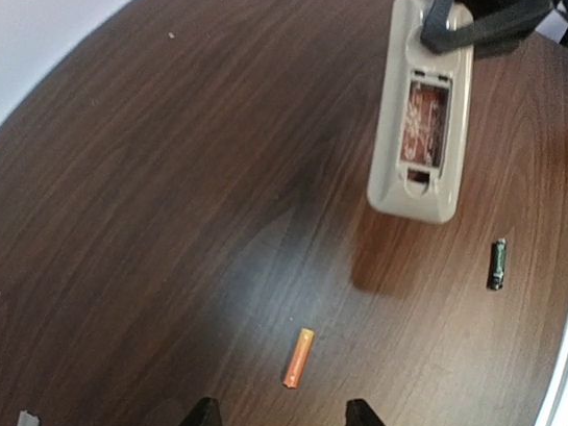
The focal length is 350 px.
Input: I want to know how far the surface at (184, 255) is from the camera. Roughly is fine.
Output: Roughly 28 cm from the viewpoint.
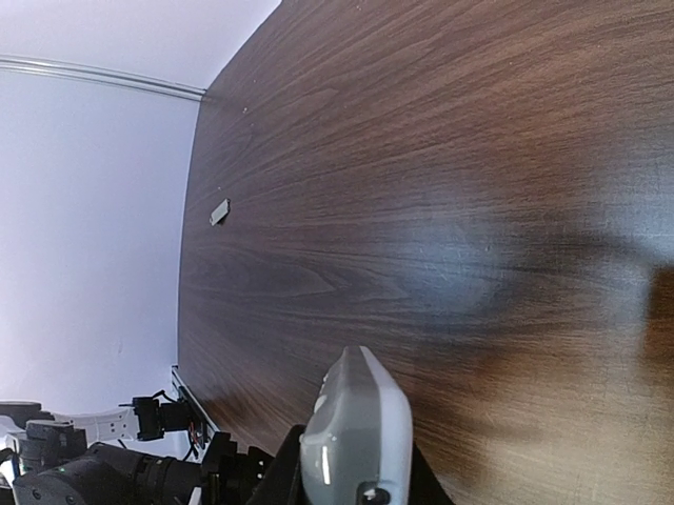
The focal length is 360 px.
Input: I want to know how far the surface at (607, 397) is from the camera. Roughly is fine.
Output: Roughly 13 cm from the viewpoint.
